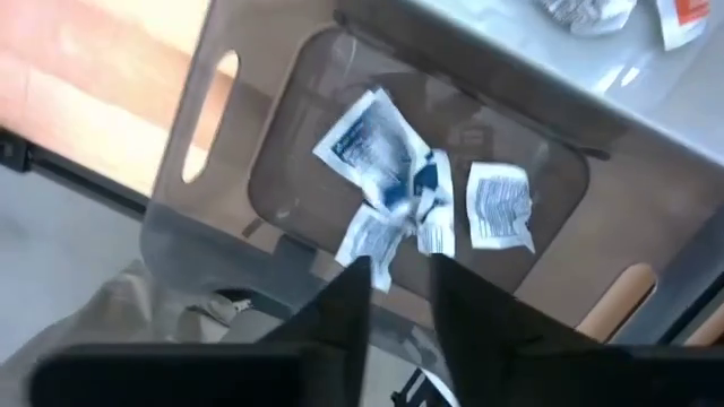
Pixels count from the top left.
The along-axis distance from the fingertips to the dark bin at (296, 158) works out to 11.2 cm.
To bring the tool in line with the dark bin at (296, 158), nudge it left.
